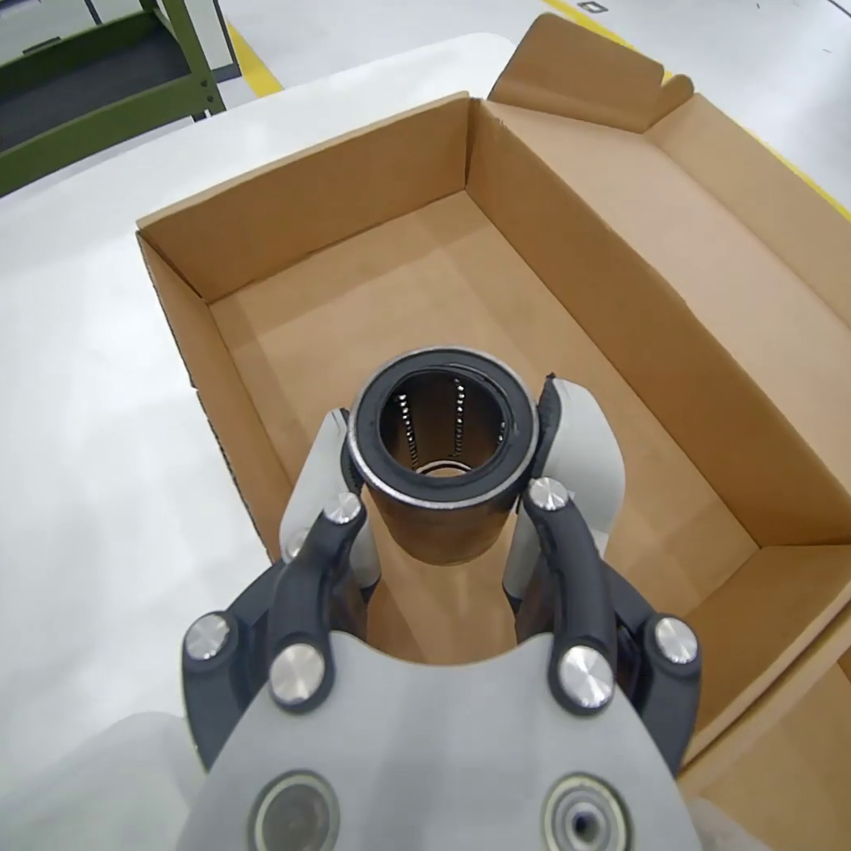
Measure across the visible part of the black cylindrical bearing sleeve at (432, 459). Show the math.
Physical span ≈ 5.1 cm
Edge pixels: (371, 492), (535, 406)
Span in pixels = √((535 - 371)² + (492 - 406)²) = 185 px
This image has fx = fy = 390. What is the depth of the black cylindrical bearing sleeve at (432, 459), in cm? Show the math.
Distance from the camera = focal length × physical span / span in pixels = 390 × 5.1 / 185 = 10.8 cm
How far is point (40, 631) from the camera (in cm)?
18.8
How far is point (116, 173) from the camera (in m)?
0.303
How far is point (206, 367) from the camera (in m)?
0.188
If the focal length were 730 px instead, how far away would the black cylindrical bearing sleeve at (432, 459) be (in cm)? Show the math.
Distance from the camera = focal length × physical span / span in pixels = 730 × 5.1 / 185 = 20.1 cm
